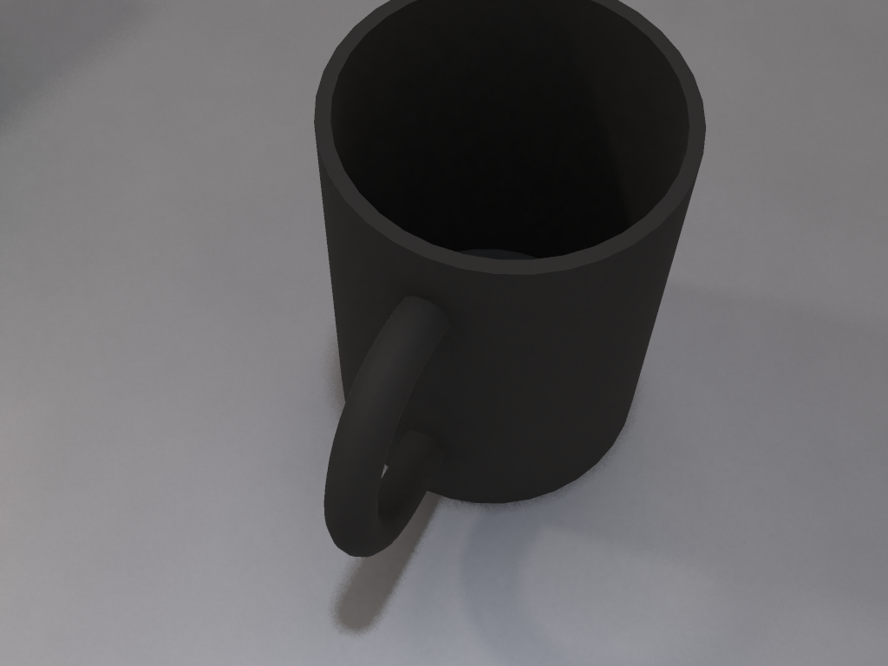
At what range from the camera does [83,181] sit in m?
0.353

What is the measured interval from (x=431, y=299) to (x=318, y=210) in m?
0.119

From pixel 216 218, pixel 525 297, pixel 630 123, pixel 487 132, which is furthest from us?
pixel 216 218

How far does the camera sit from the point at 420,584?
11.66 inches

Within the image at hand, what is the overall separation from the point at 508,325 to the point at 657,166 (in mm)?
55

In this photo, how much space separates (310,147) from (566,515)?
0.125 meters

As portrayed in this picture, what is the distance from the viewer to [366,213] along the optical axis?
23.1 centimetres

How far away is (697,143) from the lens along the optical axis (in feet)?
0.787

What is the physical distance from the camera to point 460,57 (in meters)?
0.277

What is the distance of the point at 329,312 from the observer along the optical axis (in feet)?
1.092

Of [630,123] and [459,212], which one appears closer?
[630,123]

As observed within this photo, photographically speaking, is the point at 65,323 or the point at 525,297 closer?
the point at 525,297

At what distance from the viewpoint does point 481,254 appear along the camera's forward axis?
1.107 feet

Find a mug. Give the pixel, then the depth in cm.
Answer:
[494, 179], 31.4 cm

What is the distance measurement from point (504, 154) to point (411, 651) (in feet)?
0.373

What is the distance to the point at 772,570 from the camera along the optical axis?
0.982 ft

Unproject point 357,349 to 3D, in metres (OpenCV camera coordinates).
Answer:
(-0.018, 0.004, 0.276)

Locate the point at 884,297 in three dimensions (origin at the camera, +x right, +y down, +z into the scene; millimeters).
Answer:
(112, -9, 337)
